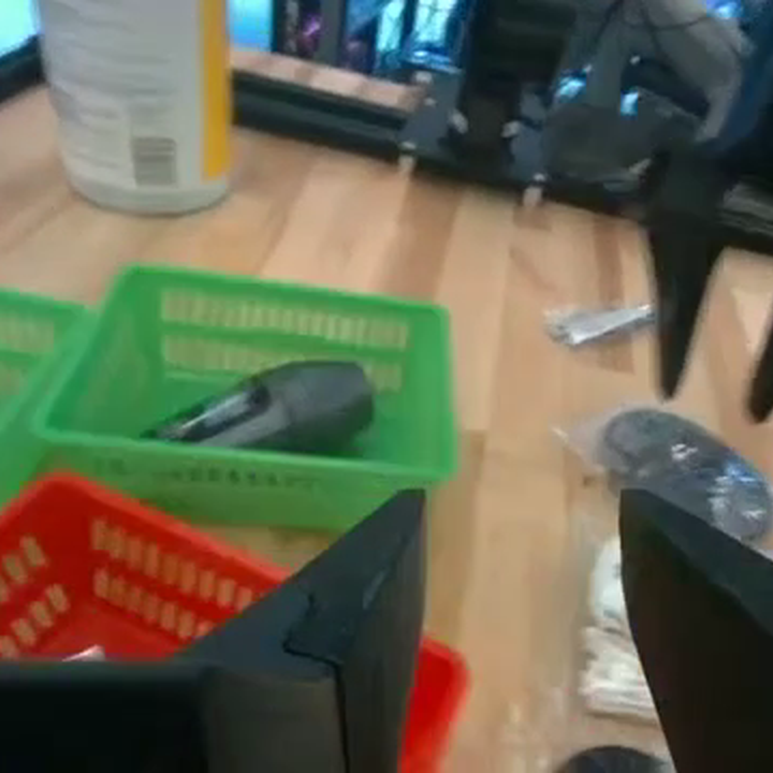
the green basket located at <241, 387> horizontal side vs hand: left
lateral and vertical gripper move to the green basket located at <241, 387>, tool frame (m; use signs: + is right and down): -0.111, 0.046
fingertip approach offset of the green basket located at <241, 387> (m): 0.189
